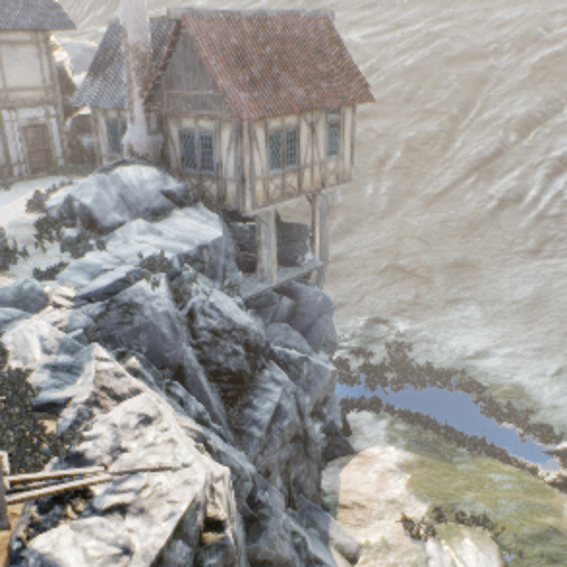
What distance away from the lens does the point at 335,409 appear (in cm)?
2261

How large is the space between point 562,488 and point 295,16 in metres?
19.5

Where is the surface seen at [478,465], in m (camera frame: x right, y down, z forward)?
(7.13, 6.72, 22.33)

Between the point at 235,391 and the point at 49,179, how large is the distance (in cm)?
1643

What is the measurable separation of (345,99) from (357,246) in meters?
19.0

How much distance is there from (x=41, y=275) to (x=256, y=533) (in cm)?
810

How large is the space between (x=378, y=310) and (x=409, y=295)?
7.24ft

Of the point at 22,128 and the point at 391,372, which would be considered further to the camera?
the point at 391,372

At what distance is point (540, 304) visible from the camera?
112 ft

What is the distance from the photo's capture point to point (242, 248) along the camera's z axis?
24.8 metres

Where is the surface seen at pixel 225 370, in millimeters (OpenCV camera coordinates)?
(-1461, 2214, 15232)

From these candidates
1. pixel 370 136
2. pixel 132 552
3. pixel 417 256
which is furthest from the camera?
pixel 370 136

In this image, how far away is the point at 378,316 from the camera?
35.2 m

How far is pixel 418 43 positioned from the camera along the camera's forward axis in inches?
2412

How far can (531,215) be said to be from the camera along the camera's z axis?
40031mm

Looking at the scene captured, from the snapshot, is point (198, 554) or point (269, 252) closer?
point (198, 554)

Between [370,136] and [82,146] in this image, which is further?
[370,136]

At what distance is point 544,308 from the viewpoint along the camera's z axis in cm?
3365

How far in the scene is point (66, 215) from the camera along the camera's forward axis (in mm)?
19659

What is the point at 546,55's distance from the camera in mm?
54106

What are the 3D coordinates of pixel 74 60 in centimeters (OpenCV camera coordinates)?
(-1655, -1728, 5024)

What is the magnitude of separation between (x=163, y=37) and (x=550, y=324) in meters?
23.1

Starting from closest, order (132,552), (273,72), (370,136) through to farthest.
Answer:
1. (132,552)
2. (273,72)
3. (370,136)
